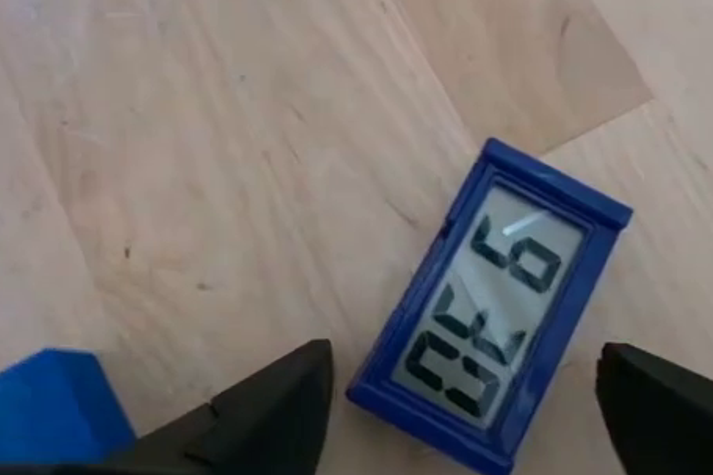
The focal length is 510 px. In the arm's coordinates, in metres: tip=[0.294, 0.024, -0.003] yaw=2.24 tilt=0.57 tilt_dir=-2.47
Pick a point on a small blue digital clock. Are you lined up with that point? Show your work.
Small blue digital clock: at (497, 326)
Spot straight below the gripper: (462, 357)
Gap right in the image ≈ 0.006 m
Gap up in the image ≈ 0.006 m
Image right, in the arm's axes = (cos(yaw), sin(yaw)) = (cos(2.24), sin(2.24)) = (-0.620, 0.784)
Image up, in the arm's axes = (-sin(yaw), cos(yaw)) = (-0.784, -0.620)
Move = gap right · image right + gap up · image up = 0.006 · (-0.620, 0.784) + 0.006 · (-0.784, -0.620) = (-0.008, 0.001) m
New position = tip + move = (0.294, 0.024) + (-0.008, 0.001) = (0.286, 0.025) m
Distance to move = √((-0.008)² + 0.001²) = 0.008 m
Lined up (within 0.02 m)? 0.008 < 0.02, so yes
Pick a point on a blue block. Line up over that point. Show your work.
Blue block: at (18, 411)
Spot straight below the gripper: (462, 357)
Gap right in the image ≈ -0.084 m
Gap up in the image ≈ -0.011 m
Image right, in the arm's axes = (cos(yaw), sin(yaw)) = (cos(2.24), sin(2.24)) = (-0.620, 0.784)
Image up, in the arm's axes = (-sin(yaw), cos(yaw)) = (-0.784, -0.620)
Move = gap right · image right + gap up · image up = -0.084 · (-0.620, 0.784) + (-0.011) · (-0.784, -0.620) = (0.061, -0.059) m
New position = tip + move = (0.294, 0.024) + (0.061, -0.059) = (0.355, -0.035) m
Distance to move = √(0.061² + (-0.059)²) = 0.085 m
Lined up before moving (within 0.02 m)? 0.085 ≥ 0.02, so no
